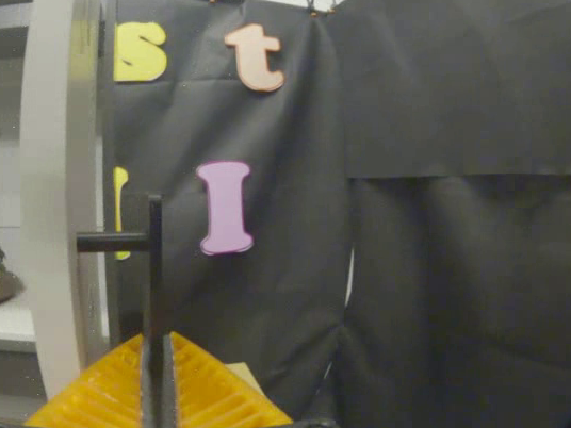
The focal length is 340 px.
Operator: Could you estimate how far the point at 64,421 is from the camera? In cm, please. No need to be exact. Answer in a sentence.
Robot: In this image, the depth of the point at 64,421 is roughly 6 cm.
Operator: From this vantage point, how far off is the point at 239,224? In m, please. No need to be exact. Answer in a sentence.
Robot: The point at 239,224 appears at a camera distance of 1.02 m.
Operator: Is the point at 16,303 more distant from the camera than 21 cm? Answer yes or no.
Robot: Yes.
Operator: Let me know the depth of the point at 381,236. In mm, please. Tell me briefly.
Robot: The point at 381,236 is at a depth of 1030 mm.
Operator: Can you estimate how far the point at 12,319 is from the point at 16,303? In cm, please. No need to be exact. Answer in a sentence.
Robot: The actual distance between the point at 16,303 and the point at 12,319 is close to 9 cm.
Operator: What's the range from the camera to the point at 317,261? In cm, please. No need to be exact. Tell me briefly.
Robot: The depth of the point at 317,261 is 113 cm.
